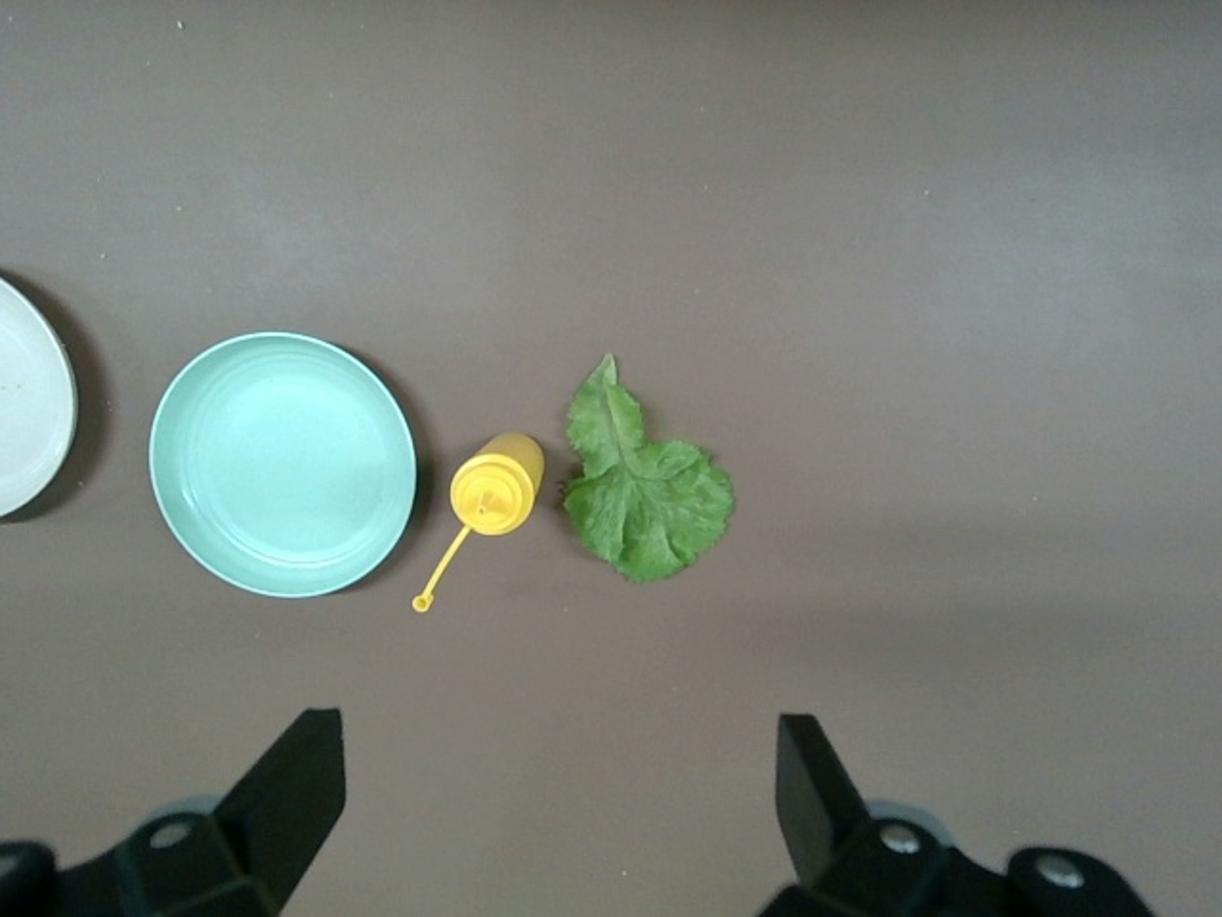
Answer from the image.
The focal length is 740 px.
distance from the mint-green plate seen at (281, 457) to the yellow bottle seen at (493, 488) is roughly 0.240 meters
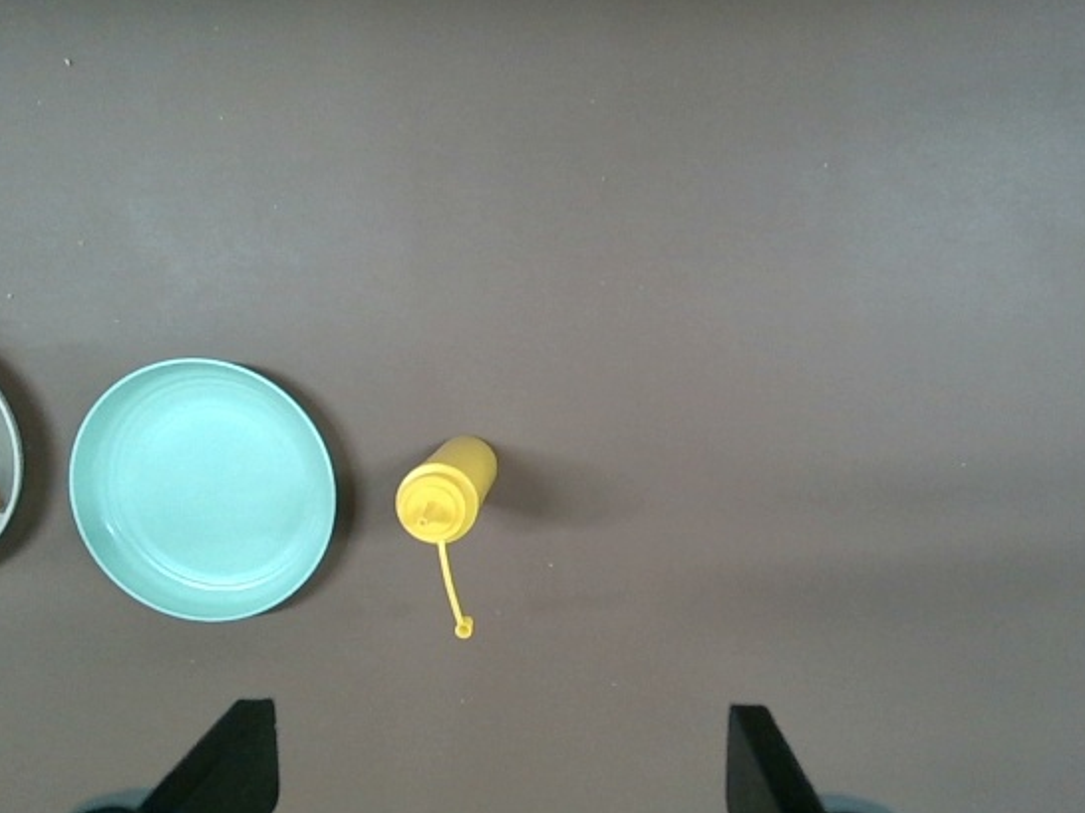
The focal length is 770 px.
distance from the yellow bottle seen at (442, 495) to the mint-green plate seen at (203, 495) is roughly 0.256 meters
